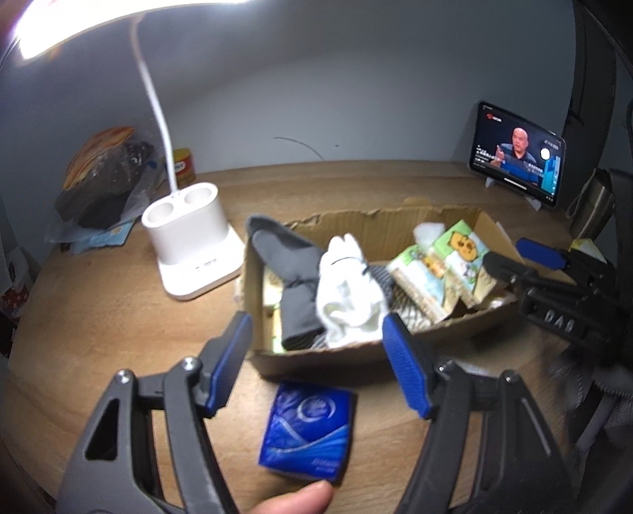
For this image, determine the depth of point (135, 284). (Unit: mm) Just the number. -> 237
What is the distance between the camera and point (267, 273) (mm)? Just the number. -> 224
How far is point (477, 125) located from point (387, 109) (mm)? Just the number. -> 214
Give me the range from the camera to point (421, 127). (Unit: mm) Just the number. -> 423
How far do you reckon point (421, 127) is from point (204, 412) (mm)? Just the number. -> 550
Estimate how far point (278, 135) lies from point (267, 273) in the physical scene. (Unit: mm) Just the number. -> 302
